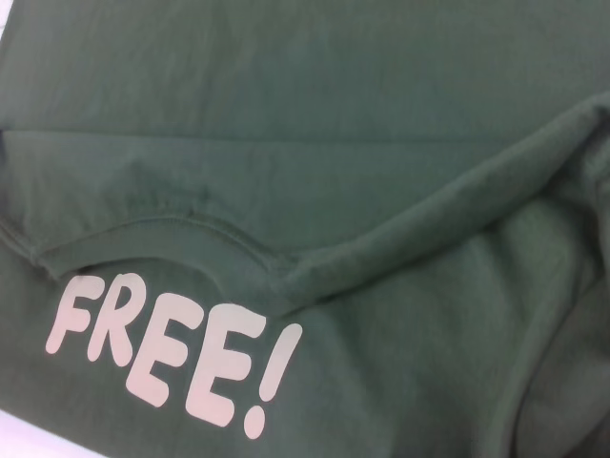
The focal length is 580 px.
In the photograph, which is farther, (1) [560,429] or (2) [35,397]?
(2) [35,397]

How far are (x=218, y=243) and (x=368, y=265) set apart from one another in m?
0.096

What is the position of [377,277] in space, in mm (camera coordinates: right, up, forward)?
(28, -20, 243)

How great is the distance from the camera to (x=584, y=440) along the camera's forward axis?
0.191 m

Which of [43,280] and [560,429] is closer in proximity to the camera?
[560,429]

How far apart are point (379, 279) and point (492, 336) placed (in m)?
0.051

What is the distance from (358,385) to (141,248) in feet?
0.519

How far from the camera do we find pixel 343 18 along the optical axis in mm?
309

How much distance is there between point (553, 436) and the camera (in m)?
0.195

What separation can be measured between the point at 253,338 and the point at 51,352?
0.479 feet

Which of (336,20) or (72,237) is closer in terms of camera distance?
(336,20)

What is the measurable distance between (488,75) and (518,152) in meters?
0.064

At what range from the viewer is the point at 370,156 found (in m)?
0.269

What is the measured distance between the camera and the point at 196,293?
297mm

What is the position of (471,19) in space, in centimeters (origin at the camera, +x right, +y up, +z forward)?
(7.4, 9.6, 26.7)

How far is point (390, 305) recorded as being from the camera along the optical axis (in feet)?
0.779

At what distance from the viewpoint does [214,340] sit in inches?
11.10

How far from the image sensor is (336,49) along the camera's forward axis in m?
0.304

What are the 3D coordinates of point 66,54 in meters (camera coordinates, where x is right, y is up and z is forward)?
(-0.187, 0.134, 0.446)

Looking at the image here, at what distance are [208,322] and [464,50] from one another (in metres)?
0.177

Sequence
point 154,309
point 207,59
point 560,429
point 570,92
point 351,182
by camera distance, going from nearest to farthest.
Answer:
point 560,429 < point 570,92 < point 351,182 < point 154,309 < point 207,59

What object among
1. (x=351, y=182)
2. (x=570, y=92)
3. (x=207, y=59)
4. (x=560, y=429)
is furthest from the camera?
(x=207, y=59)

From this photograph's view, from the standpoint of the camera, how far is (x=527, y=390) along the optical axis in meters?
0.203
